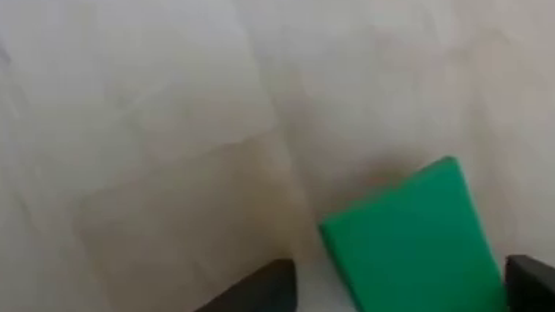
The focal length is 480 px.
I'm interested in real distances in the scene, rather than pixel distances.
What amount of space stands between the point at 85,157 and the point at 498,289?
8.6 centimetres

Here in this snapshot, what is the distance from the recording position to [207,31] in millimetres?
100

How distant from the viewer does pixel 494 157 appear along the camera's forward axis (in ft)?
0.350

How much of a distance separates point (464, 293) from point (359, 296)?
21 mm

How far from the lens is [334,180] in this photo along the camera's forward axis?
0.104 metres

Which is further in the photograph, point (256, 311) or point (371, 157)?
point (371, 157)

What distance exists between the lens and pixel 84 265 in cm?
10.2

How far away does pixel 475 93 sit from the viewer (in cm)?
10.5

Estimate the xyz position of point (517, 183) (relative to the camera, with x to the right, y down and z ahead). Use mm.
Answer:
(58, 6, 108)

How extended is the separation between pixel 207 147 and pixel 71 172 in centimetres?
2.7

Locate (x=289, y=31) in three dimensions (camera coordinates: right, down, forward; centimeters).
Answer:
(0.3, -2.5, 10.1)

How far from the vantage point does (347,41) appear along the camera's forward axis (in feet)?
0.334

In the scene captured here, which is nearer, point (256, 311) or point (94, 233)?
point (256, 311)

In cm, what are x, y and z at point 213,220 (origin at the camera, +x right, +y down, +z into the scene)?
(-1.3, 1.4, 10.3)

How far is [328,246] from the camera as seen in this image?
0.088 meters

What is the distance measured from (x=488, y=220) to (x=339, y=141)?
0.042m

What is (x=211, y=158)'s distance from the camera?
10.2 cm

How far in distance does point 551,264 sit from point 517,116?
0.129 feet

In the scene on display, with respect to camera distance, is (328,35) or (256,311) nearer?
(256,311)

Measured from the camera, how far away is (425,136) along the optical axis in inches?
4.13

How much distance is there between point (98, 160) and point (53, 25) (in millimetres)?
26
